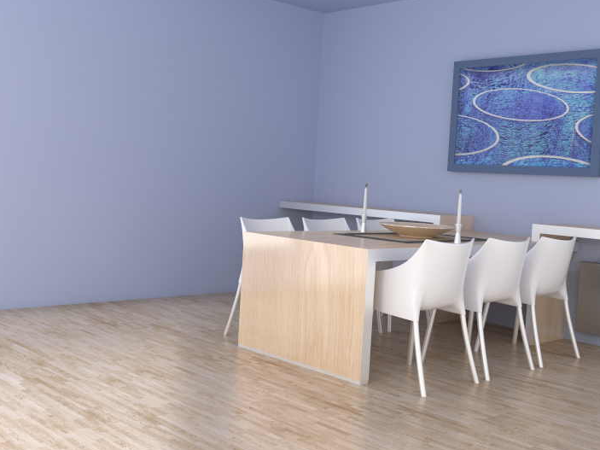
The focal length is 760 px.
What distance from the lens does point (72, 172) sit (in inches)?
223

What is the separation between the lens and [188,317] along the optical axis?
556cm

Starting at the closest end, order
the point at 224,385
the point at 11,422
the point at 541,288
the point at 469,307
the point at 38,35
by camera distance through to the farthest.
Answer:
the point at 11,422
the point at 224,385
the point at 469,307
the point at 541,288
the point at 38,35

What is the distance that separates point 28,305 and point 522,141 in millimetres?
3918

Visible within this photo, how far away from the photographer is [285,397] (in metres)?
3.71

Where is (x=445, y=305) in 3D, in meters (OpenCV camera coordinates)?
(0.79, 0.43, 4.16)

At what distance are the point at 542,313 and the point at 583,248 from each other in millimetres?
585

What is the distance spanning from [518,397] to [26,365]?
2.57 meters

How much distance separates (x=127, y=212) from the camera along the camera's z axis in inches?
238

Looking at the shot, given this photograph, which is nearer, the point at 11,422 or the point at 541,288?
the point at 11,422

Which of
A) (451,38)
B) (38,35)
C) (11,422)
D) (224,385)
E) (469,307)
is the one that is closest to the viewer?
(11,422)

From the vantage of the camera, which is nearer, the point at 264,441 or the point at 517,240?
the point at 264,441

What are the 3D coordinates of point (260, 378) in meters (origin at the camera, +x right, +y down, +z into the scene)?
(-0.21, 0.81, 4.02)

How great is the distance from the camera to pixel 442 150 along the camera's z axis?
21.2 ft

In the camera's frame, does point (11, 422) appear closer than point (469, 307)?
Yes

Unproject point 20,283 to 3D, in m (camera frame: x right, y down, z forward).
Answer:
(-2.05, 0.43, 5.46)

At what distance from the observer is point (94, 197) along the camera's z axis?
583 centimetres

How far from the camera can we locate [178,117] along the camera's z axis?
6319 millimetres

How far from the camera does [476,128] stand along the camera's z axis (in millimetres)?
6140

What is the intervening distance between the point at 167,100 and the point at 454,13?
8.21ft

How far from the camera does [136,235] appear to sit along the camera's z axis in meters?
6.13

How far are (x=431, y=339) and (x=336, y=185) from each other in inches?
92.7

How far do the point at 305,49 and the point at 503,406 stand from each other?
442 centimetres
